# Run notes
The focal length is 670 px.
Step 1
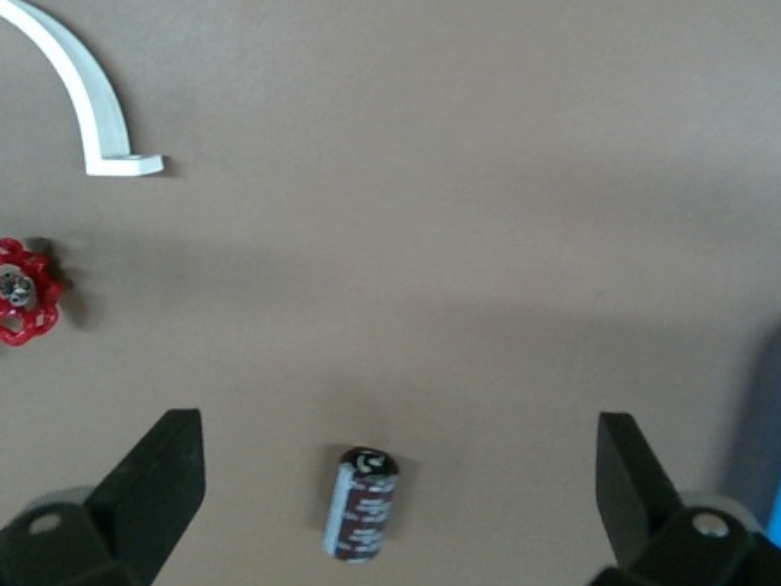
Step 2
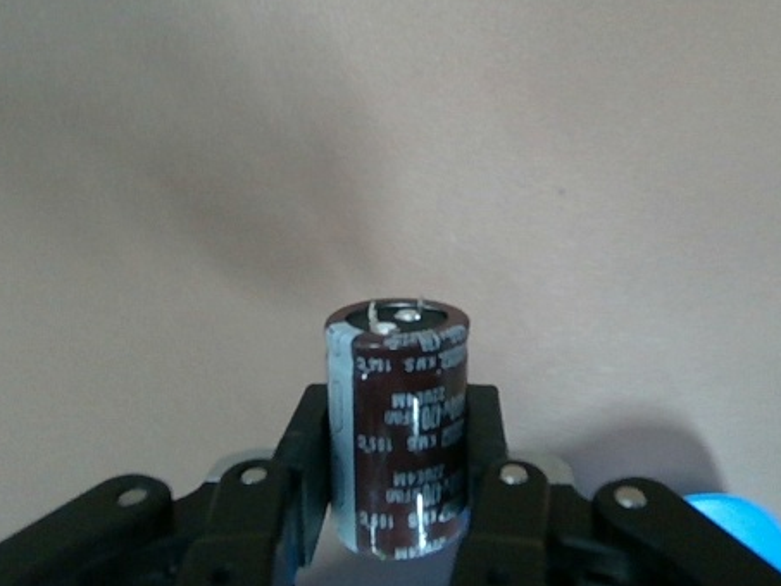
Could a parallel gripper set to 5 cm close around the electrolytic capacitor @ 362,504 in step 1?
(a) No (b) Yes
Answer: b
